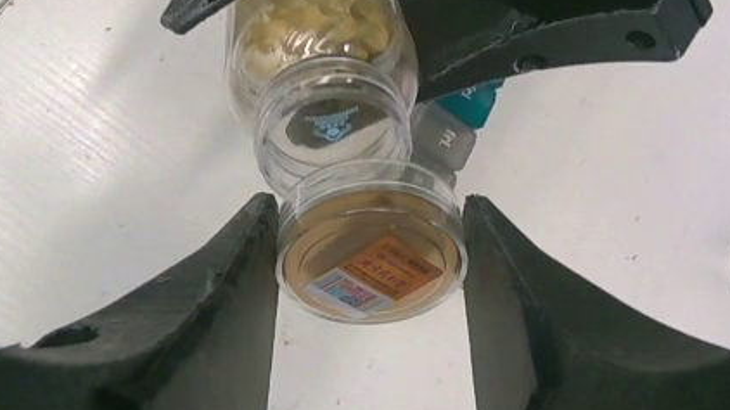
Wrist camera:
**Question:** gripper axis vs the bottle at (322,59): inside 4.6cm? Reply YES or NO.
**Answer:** YES

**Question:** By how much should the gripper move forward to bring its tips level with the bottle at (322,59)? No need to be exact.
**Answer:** 3cm

